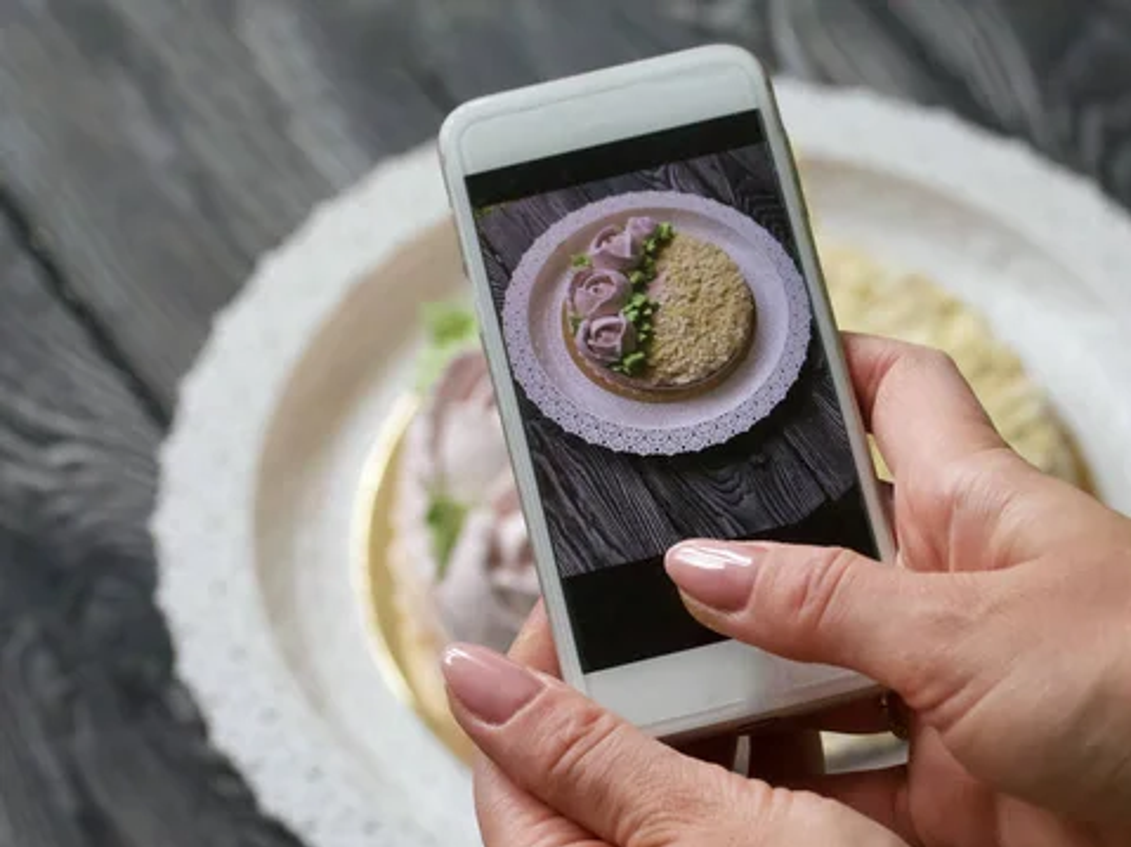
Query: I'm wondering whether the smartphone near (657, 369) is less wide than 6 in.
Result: Yes.
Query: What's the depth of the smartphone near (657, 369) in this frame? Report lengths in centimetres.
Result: Roughly 43.0 cm.
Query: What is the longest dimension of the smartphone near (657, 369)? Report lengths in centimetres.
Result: Roughly 13.5 cm.
